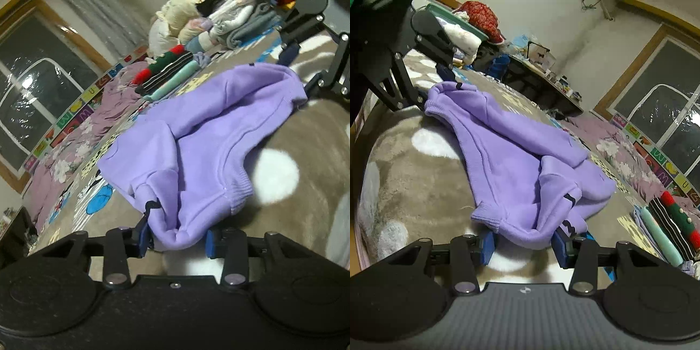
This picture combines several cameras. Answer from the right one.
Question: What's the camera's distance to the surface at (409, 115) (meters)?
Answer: It's roughly 0.204 m from the lens.

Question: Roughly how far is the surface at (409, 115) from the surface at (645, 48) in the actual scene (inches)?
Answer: My estimate is 99.0 in.

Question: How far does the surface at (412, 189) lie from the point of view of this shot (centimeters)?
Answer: The camera is 14.6 cm from the surface at (412, 189).

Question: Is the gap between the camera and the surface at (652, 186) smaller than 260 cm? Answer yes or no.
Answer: yes

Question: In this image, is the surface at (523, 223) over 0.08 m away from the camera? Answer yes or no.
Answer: yes

